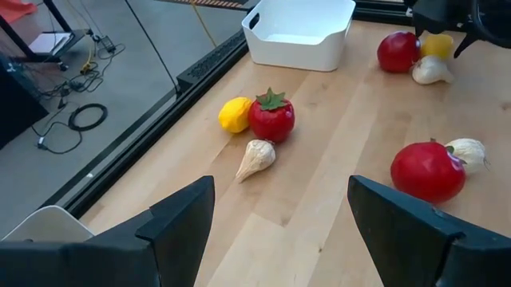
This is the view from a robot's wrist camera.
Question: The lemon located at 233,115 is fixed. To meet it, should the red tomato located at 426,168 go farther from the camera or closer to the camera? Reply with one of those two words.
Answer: farther

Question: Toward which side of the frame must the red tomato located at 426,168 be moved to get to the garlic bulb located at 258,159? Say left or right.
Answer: left

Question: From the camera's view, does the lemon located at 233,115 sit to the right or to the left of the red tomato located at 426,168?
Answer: left

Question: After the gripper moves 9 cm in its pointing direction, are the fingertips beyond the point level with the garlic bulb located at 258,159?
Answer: no

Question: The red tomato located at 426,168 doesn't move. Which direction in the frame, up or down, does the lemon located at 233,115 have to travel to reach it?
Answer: down

